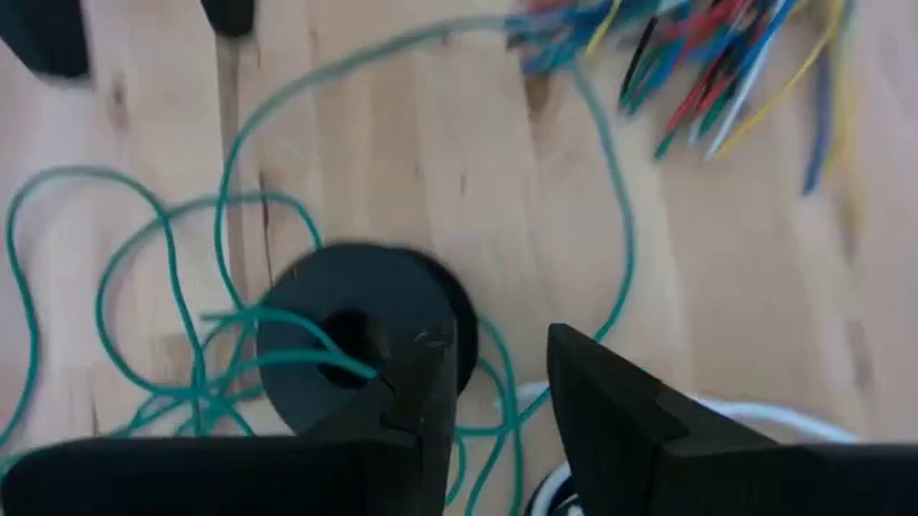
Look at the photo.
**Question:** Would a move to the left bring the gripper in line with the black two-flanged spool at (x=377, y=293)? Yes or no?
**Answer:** Yes

